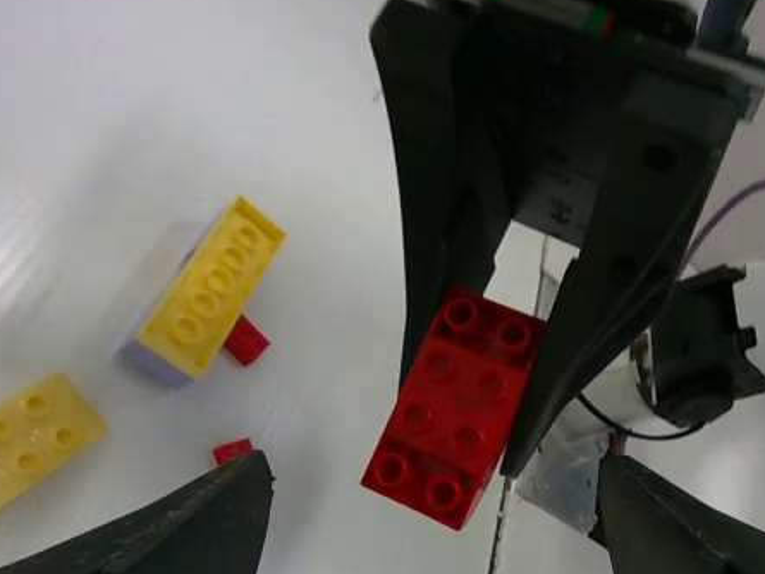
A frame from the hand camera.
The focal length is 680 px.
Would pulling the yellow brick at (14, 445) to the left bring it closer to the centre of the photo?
No.
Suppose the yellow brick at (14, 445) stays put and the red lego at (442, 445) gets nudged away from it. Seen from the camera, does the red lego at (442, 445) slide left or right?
Right.
